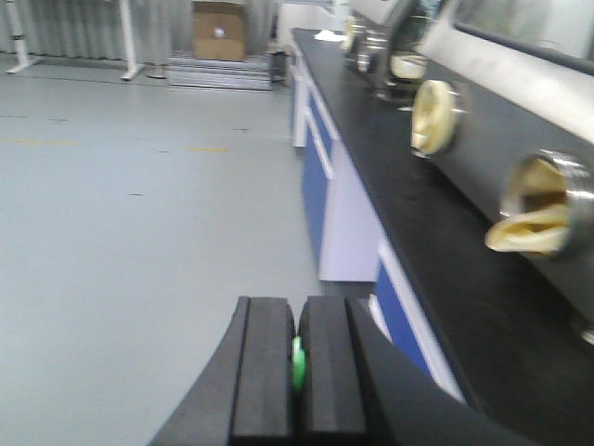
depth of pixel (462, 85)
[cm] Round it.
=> 86cm
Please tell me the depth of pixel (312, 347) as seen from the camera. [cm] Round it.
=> 10cm
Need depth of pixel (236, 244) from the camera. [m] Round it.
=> 2.05m
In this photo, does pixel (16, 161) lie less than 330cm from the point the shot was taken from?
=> yes
